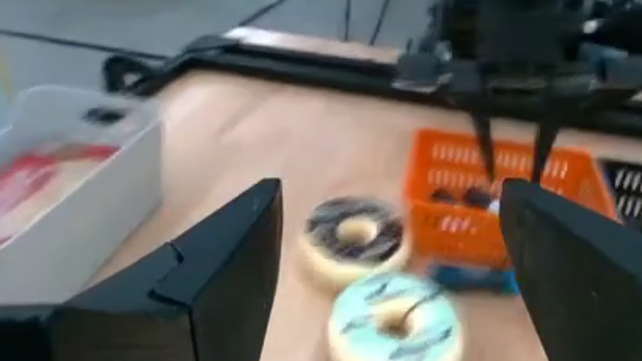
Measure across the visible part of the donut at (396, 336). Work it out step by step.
Real size ~ 7.9 cm
Edges: (328, 328), (460, 328)
Size in the image = 460 - 328 = 132 px
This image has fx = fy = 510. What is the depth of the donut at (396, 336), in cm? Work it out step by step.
Depth = focal length * real size / size in the image = 510 * 7.9 / 132 = 30.5 cm
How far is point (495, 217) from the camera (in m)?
0.355
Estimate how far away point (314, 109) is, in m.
0.605
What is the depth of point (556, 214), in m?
0.086
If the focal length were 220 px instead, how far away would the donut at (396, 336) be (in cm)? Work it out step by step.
Depth = focal length * real size / size in the image = 220 * 7.9 / 132 = 13.2 cm
